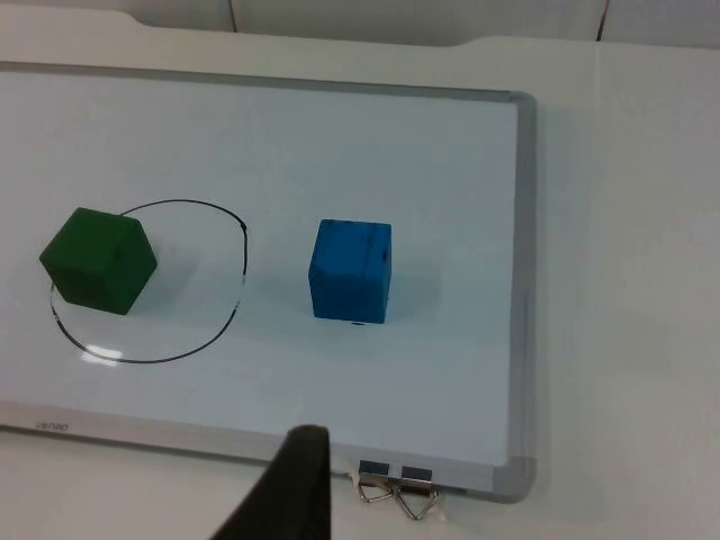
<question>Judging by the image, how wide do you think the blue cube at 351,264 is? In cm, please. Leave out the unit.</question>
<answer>5.3</answer>
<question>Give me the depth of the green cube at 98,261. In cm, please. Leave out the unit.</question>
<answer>45.1</answer>
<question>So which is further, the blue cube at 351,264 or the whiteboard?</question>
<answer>whiteboard</answer>
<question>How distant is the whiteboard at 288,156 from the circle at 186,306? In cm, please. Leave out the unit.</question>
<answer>17.6</answer>
